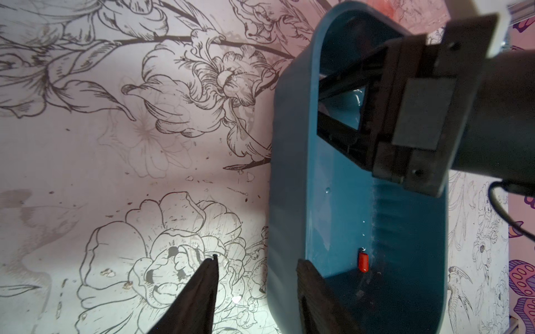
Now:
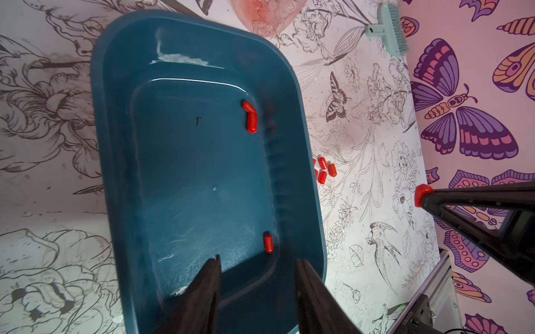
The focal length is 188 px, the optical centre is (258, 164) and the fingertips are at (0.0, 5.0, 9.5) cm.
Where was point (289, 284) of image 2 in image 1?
[388, 319]
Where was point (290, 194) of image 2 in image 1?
[401, 216]
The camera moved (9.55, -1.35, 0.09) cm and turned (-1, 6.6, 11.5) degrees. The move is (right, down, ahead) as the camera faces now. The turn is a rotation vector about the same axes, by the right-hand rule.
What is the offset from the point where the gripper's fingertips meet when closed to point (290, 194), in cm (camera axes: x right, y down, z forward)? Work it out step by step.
Match in image 1: (401, 216)
Lens distortion: small
With the camera's turn undone = (401, 216) rotated by (1, -6.6, -11.5) degrees = (376, 184)
Shift in x = 376 − 290 = 86 px
Pixels from centre = 376 − 258 = 118 px
Depth = (focal length × move right − pixels from centre × move ahead) / shift = (188 × 9.55 − 118 × 0.09) / 86 = (1795.4 − 10.62) / 86 = 1784.78 / 86 = 20.8 cm
Right of the camera ≈ 3.6 cm
Down from the camera ≈ 3.1 cm
From the fingertips = (right, down, depth) − fingertips = (3.6, 3.1, 20.8) − (0.0, 5.0, 9.5) = (3.6, -1.9, 11.3) cm
If I closed now, would that point be between the fingertips? no
